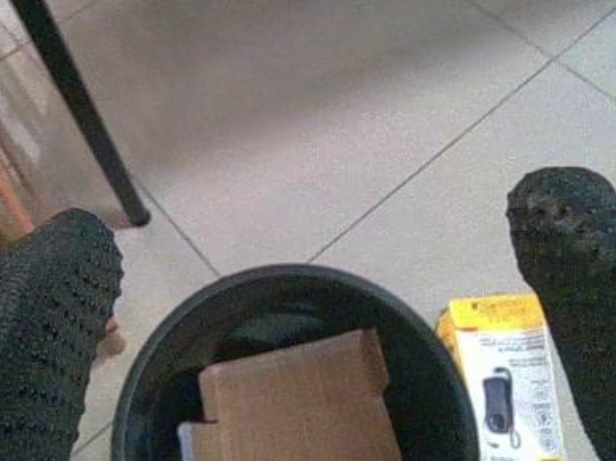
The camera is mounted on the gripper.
When point (231, 11) and point (540, 267) are compared by camera distance, the farther is point (231, 11).
Of point (389, 197) and point (360, 371), the lower depth value goes to point (360, 371).
Checking point (128, 436) against point (18, 286), the farther from the camera turns out to be point (128, 436).
The distance separating point (389, 197) and point (540, 267) is roughly 69.2 cm.
From the viewpoint of this photo, point (414, 124) is 82.3 cm away.
